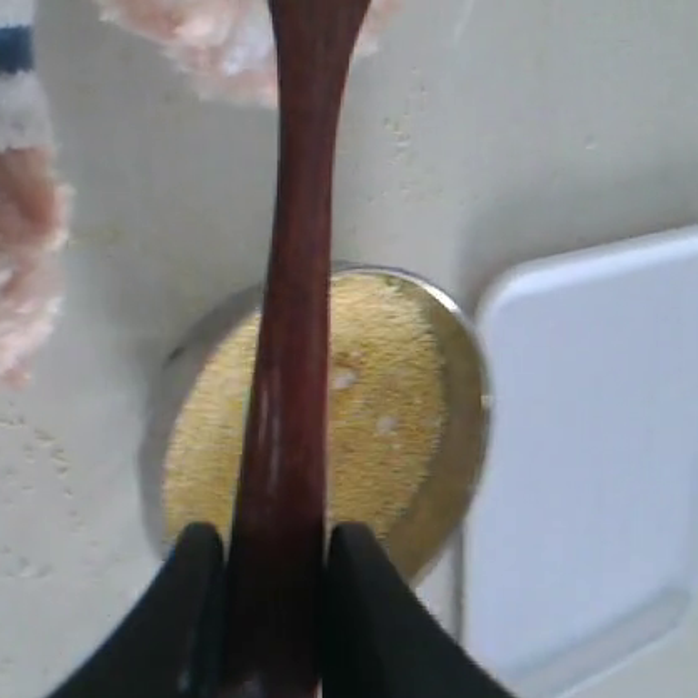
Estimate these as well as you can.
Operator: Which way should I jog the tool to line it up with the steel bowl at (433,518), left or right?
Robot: The steel bowl at (433,518)? right.
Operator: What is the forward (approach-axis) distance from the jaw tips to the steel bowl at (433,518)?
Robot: The steel bowl at (433,518): 0.185 metres.
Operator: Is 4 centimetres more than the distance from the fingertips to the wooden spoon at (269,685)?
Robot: yes
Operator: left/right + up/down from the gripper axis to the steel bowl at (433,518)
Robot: Shift 0.064 metres to the right and 0.100 metres down.
